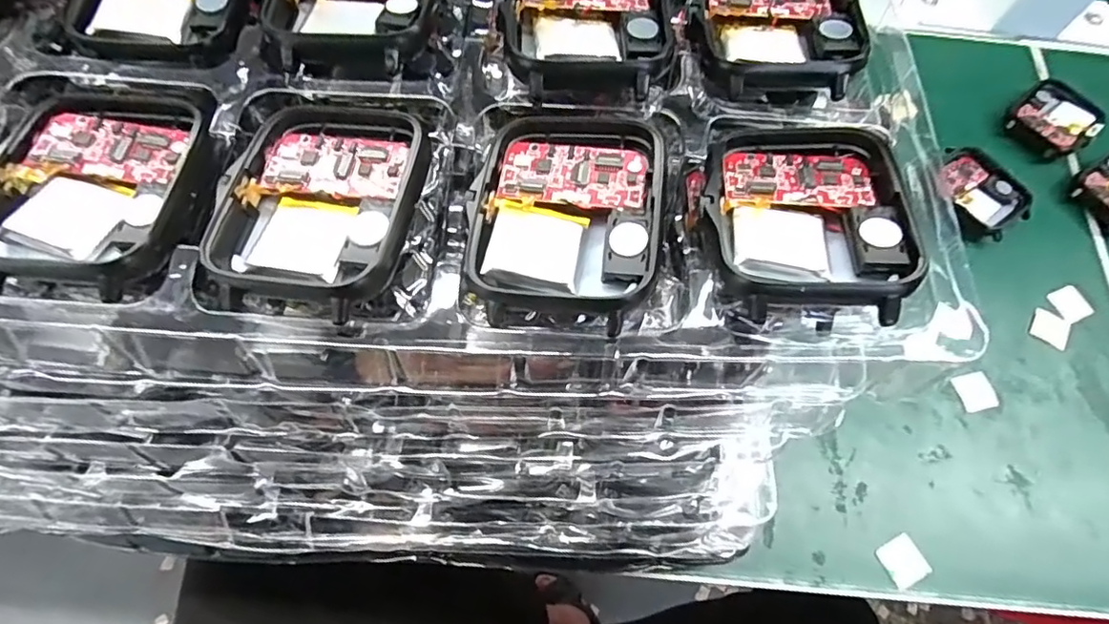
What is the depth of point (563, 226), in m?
0.112
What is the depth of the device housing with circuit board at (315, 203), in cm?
11.6
